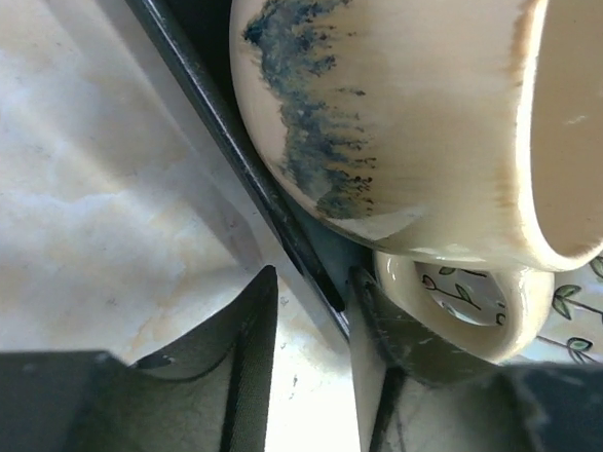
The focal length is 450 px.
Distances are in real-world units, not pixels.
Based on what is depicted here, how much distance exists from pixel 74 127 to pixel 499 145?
95 mm

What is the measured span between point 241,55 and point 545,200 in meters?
0.077

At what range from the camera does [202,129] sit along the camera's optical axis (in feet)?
0.418

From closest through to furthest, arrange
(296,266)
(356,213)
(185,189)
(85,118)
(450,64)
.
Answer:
(450,64)
(356,213)
(85,118)
(185,189)
(296,266)

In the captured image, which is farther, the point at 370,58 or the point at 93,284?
the point at 93,284

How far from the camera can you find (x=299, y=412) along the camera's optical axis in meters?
0.188

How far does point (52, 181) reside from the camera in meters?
0.108

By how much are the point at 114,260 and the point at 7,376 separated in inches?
3.68

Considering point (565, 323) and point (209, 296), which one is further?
point (209, 296)

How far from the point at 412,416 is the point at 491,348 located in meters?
0.070

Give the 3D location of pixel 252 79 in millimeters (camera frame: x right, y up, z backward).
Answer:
(-9, 28, -84)

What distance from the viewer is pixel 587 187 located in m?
0.105

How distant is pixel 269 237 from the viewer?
15.3 cm

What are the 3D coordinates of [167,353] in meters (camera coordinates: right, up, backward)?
(-0.023, -0.022, -0.079)

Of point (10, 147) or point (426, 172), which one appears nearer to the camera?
point (426, 172)

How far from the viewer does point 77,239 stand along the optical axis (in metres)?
0.115

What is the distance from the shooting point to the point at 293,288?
0.544ft

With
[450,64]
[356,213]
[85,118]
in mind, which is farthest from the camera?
[85,118]

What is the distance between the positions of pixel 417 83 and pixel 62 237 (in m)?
0.094

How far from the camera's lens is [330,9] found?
66 millimetres

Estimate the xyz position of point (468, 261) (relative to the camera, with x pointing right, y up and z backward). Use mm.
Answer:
(33, -7, -88)

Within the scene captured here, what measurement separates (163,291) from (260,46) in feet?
0.271

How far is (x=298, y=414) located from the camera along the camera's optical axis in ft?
0.618
